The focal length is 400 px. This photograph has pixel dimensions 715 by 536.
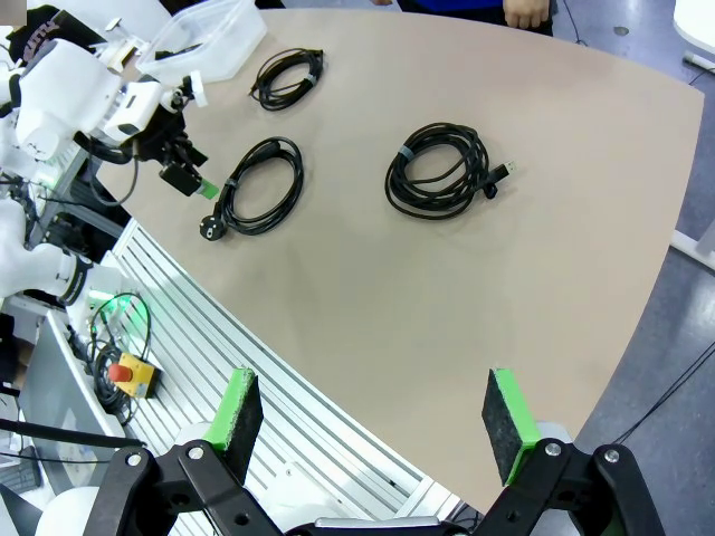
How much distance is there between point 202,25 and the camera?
2.800 ft

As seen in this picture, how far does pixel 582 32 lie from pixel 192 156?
1.937 metres

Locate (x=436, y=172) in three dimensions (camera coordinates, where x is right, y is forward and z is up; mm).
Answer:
(98, 493, 131)

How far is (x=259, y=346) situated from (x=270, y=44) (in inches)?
25.16

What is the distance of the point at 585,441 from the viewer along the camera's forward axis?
1043 mm

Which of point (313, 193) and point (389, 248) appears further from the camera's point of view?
point (313, 193)

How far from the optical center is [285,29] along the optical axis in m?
0.771

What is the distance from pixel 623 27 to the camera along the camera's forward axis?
142.6 cm

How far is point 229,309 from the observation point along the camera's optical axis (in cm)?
55.5

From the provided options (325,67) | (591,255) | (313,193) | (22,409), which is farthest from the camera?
(22,409)

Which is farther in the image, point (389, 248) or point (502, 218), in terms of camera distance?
point (389, 248)

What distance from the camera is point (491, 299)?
41.6cm

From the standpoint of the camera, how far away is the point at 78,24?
5.038 ft

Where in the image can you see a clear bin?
[213, 34]

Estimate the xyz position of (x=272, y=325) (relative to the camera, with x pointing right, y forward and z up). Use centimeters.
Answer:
(-11.3, 51.7, -6.4)

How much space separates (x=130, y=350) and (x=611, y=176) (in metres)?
1.003

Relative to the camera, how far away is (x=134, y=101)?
0.418m

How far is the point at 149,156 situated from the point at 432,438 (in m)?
0.505
